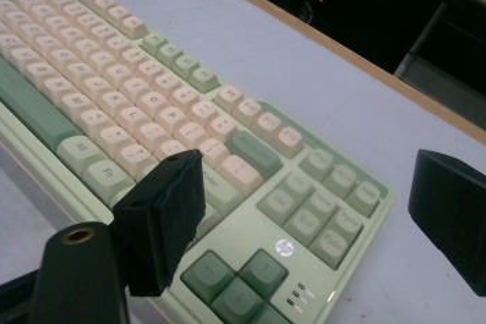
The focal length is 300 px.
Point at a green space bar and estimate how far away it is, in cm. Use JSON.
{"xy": [15, 92], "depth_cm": 17.6}
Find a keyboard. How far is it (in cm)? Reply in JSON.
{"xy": [109, 100], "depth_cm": 19.2}
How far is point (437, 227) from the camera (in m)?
0.086
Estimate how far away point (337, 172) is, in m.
0.199
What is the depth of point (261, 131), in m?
0.211
